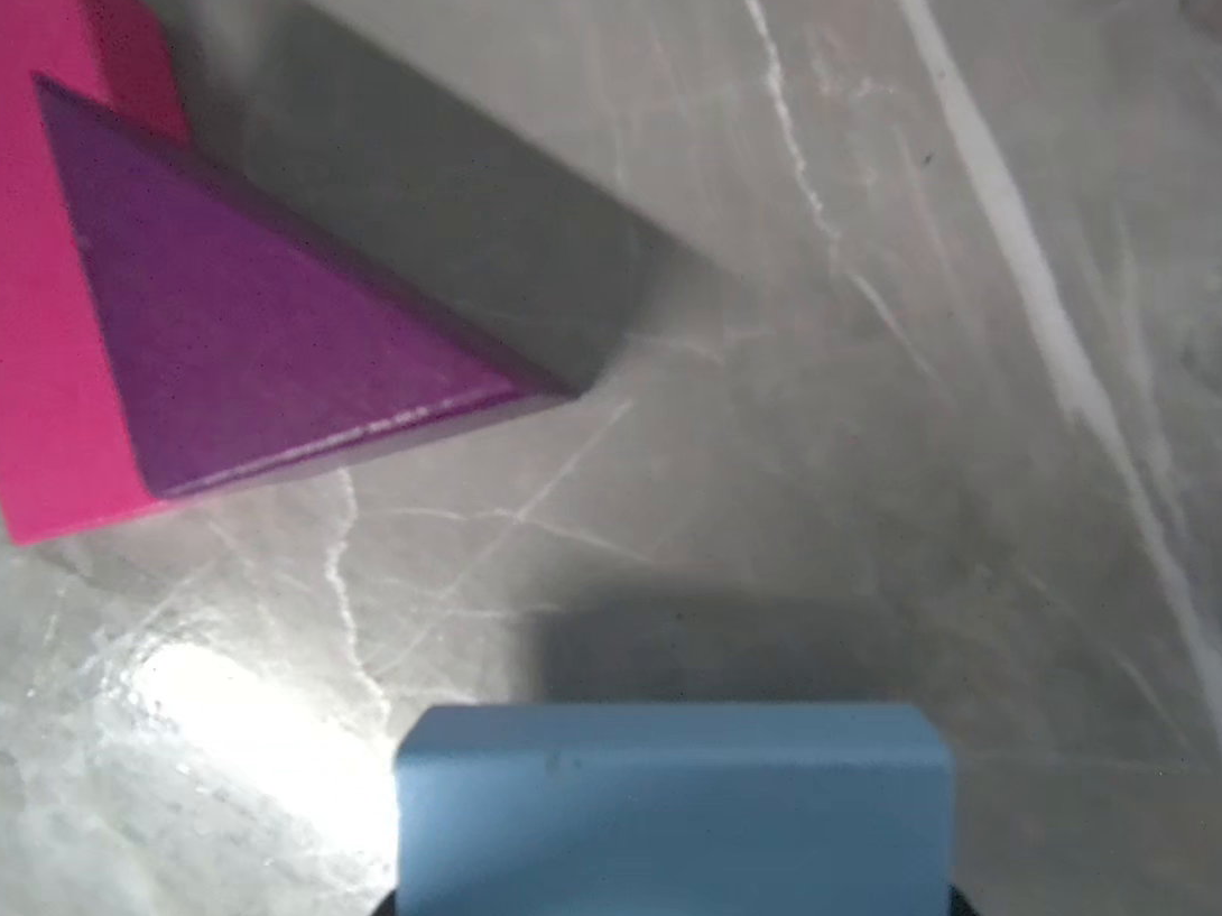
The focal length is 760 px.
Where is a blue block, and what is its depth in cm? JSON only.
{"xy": [641, 859], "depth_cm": 7.9}
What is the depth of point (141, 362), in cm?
7.8
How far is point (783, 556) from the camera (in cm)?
10.5
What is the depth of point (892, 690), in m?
0.106
